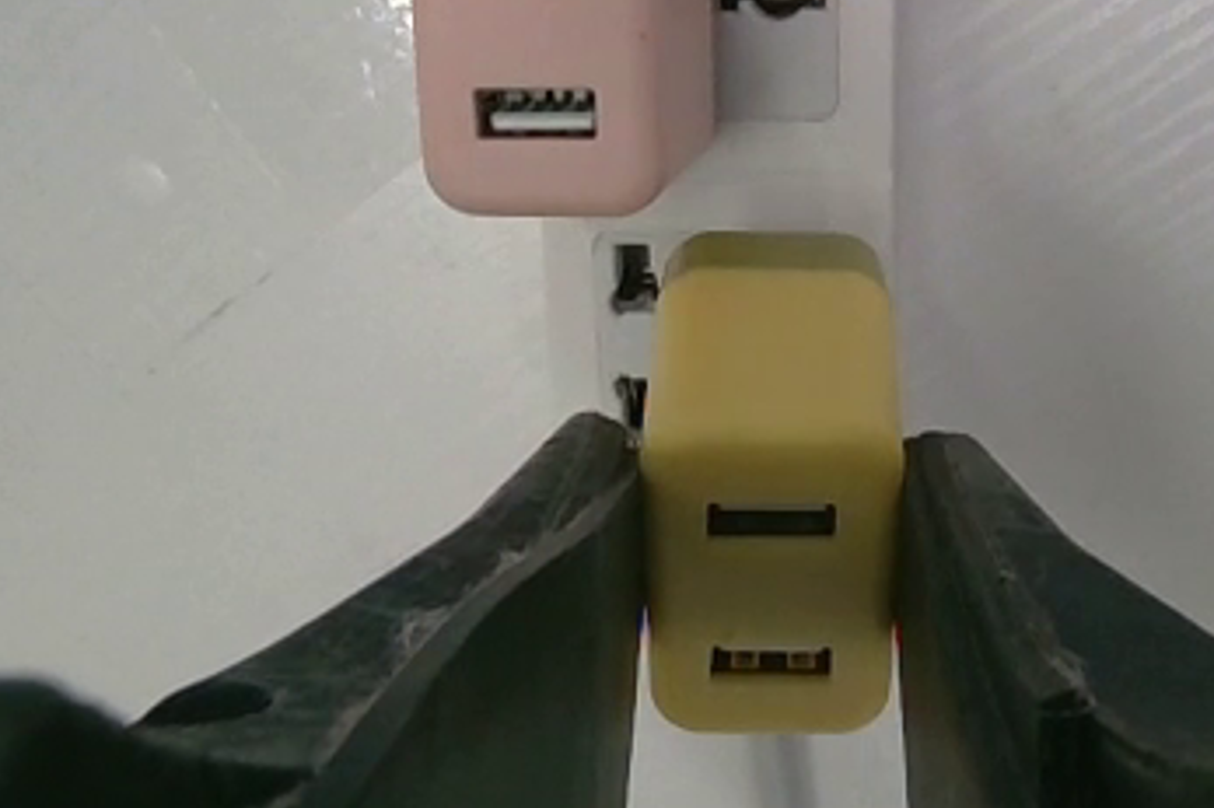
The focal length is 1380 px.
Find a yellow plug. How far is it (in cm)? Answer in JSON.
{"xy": [771, 435], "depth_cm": 12.9}
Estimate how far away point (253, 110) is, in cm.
21.7
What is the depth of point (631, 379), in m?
0.192
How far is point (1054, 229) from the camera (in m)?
0.212
